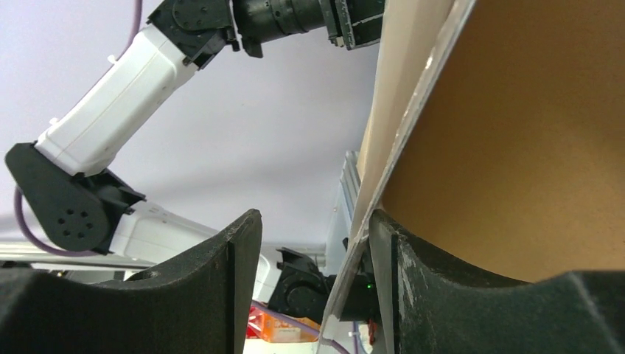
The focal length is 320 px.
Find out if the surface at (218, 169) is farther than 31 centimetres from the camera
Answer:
Yes.
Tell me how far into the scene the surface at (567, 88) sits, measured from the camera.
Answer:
18 centimetres.
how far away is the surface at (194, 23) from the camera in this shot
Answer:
32 centimetres.
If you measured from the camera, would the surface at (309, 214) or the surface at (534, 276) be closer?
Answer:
The surface at (534, 276).
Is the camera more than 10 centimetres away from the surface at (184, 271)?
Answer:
No.
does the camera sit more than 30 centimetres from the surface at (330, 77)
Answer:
Yes.
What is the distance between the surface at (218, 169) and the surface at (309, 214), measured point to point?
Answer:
23 centimetres.
